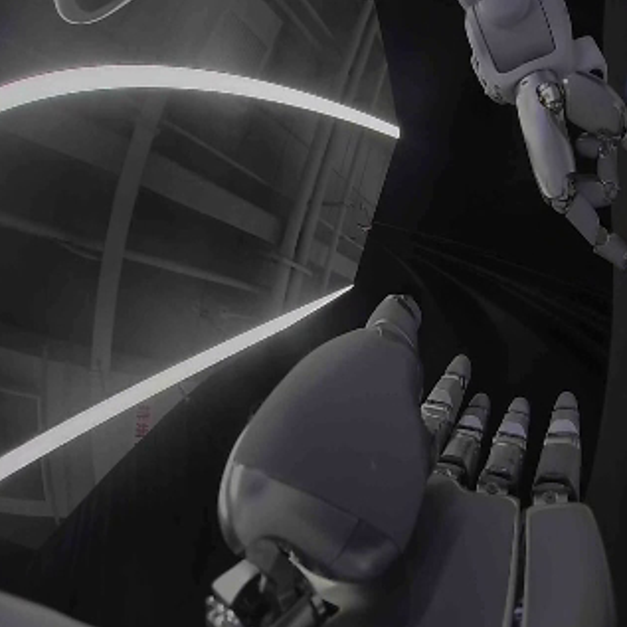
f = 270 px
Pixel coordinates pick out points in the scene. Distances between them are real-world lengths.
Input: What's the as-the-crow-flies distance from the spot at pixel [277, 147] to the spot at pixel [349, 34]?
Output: The 3D distance between the spot at pixel [277, 147] and the spot at pixel [349, 34] comes to 1.40 meters.
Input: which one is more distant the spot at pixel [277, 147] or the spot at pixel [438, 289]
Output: Between the spot at pixel [277, 147] and the spot at pixel [438, 289], the more distant from the lens is the spot at pixel [277, 147].
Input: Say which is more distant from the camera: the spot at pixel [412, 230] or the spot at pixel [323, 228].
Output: Out of the spot at pixel [412, 230] and the spot at pixel [323, 228], the one further from the camera is the spot at pixel [323, 228].
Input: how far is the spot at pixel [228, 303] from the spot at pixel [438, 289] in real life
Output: Going straight from the spot at pixel [438, 289] to the spot at pixel [228, 303] covers 1.99 meters.
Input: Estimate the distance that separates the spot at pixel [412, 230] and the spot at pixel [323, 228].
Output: The spot at pixel [412, 230] and the spot at pixel [323, 228] sit about 1.38 meters from each other.
